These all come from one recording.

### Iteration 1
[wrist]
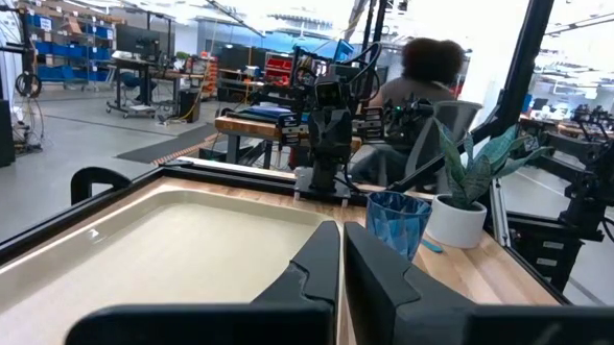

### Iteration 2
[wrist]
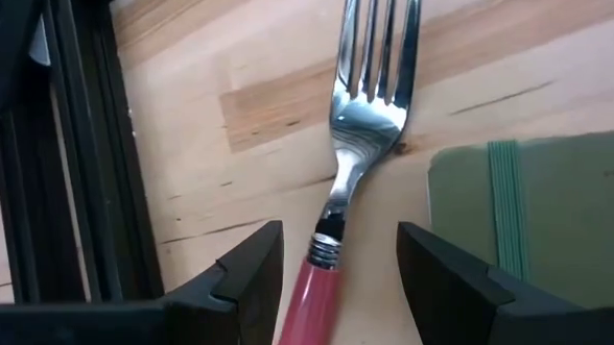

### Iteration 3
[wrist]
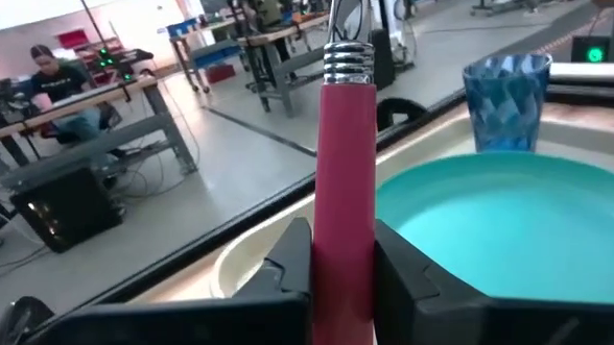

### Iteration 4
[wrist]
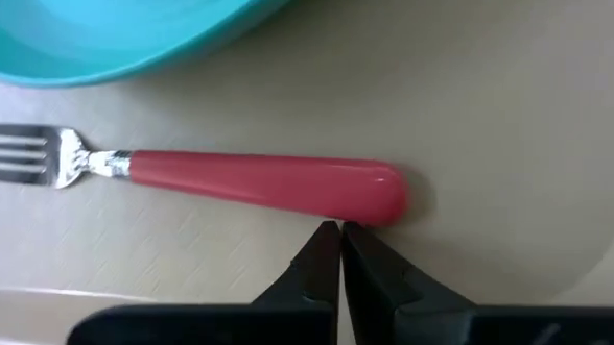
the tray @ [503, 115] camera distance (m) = 0.1
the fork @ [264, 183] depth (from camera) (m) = 0.1
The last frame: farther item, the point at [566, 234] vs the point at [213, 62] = point at [213, 62]
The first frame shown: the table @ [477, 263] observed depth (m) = 0.6
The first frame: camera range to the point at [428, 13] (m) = 4.8
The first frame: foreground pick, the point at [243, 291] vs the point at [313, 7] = point at [243, 291]
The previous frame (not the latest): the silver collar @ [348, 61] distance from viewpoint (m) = 0.1
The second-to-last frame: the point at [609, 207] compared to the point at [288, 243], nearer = point at [288, 243]
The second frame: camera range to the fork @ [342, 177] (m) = 0.1
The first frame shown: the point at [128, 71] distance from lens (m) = 5.7
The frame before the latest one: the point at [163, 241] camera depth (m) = 2.1
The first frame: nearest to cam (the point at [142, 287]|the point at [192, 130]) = point at [142, 287]
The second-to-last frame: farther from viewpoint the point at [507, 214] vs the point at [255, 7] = point at [255, 7]
